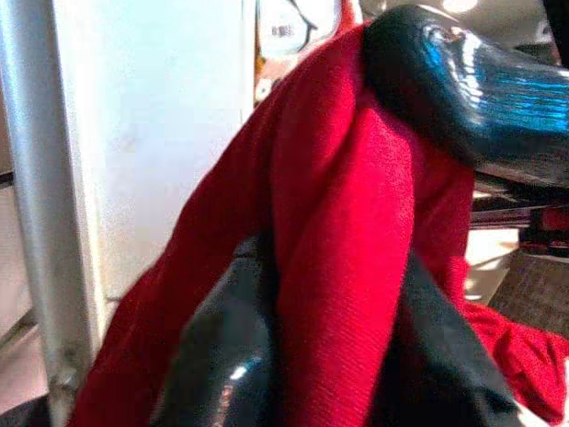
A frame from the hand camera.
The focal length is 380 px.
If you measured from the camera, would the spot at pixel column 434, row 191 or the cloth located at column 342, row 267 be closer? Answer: Closer: the cloth located at column 342, row 267
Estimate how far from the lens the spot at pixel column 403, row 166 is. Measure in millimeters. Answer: The spot at pixel column 403, row 166 sits about 67 mm away.
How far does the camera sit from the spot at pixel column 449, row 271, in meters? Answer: About 0.078 m.
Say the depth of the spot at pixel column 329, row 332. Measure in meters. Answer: 0.054 m from the camera.
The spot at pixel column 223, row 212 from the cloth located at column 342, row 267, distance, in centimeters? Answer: The distance is about 5.8 cm.
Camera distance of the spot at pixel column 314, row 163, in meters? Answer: It's 0.066 m away.
